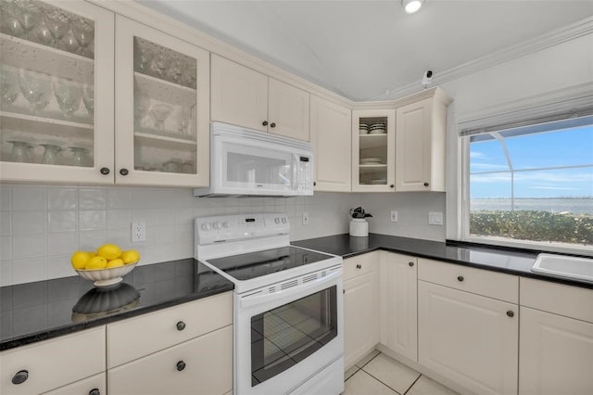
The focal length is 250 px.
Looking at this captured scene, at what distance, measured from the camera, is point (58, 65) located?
1062 mm

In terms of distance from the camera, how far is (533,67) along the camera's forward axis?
1.76m

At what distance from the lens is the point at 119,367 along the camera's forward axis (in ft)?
3.03

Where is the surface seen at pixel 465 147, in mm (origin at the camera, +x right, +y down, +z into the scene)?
(1475, -432, 2154)

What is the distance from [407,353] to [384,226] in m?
1.18

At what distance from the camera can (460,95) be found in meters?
2.11

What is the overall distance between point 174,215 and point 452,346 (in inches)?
79.6

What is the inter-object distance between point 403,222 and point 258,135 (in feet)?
5.70

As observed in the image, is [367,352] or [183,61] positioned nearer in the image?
[183,61]

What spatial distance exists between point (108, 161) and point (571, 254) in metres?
2.78

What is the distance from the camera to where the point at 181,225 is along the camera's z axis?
5.38 ft

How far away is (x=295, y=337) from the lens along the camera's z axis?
142 centimetres

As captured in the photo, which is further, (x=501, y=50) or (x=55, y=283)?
(x=501, y=50)

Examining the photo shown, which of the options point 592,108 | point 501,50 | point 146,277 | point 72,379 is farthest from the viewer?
point 501,50

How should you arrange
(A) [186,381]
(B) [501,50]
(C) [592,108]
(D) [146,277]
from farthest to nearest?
1. (B) [501,50]
2. (C) [592,108]
3. (D) [146,277]
4. (A) [186,381]

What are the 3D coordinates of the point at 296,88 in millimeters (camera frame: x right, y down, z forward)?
(3, -821, 1863)

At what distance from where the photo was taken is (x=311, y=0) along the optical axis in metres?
1.74

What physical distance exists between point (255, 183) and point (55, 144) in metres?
0.94

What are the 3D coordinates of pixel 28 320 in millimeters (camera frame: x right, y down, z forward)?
(-930, 425, 856)

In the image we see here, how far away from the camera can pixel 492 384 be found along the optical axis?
1472 millimetres

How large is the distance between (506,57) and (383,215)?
1.63m

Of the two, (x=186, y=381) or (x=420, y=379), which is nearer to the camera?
(x=186, y=381)

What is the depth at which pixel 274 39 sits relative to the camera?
199 cm
